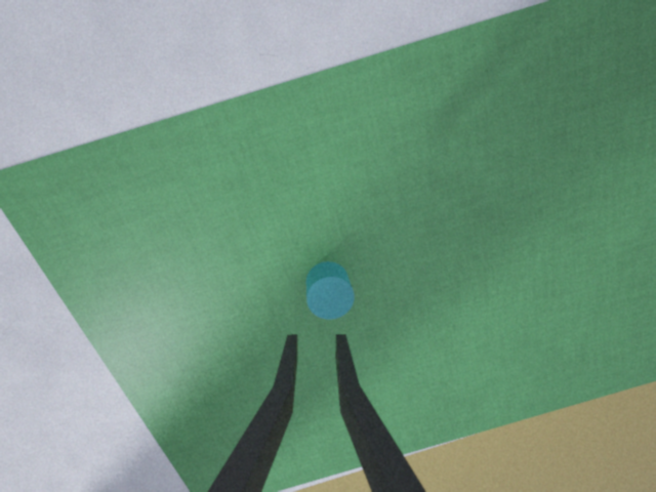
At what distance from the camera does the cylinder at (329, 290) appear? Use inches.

I'd say 7.9 inches.

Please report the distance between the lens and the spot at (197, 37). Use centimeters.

I'd estimate 17.3 centimeters.

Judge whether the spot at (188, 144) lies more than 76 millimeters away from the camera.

yes

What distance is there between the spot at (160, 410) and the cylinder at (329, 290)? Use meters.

About 0.181 meters.

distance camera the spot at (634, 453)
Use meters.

Around 1.589 meters.

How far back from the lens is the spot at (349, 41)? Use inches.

Roughly 7.1 inches.

